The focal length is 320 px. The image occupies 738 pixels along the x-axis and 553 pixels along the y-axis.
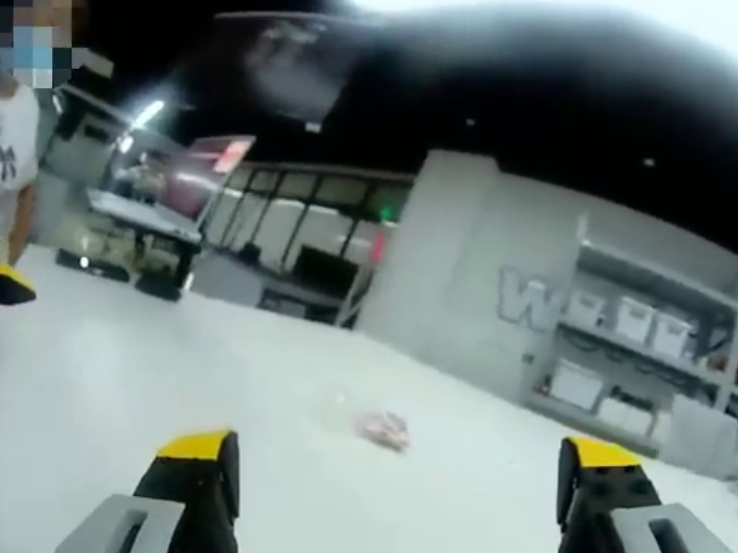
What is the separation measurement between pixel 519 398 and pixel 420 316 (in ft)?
3.697

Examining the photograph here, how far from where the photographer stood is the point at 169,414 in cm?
21.6

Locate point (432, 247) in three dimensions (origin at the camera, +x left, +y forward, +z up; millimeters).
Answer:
(-598, 2948, 278)

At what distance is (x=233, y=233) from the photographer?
15.549 feet

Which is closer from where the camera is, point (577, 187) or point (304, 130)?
point (304, 130)

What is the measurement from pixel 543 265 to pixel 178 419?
269.8cm

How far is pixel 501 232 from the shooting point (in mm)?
2632

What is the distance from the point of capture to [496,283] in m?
2.524

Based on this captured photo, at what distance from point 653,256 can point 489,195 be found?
5.445 ft

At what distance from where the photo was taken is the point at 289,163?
4.658m

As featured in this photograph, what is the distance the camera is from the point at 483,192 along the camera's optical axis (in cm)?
282.4

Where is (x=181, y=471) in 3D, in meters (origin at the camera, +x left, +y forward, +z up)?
(0.056, 0.067, -0.055)

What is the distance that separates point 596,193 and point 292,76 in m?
2.776

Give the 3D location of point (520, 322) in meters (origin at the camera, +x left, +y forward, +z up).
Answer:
(-1.217, 2.324, -0.359)

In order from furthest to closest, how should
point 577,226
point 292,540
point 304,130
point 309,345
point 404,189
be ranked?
1. point 404,189
2. point 577,226
3. point 309,345
4. point 304,130
5. point 292,540

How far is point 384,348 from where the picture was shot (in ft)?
3.673

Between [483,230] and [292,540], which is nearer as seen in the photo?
[292,540]

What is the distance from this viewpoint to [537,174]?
258.8 cm

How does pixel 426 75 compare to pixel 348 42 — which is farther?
pixel 426 75

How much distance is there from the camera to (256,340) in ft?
1.850

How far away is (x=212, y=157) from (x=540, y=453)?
38.28 inches

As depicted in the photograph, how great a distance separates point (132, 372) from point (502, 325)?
8.357ft

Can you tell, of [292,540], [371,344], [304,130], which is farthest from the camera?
[371,344]
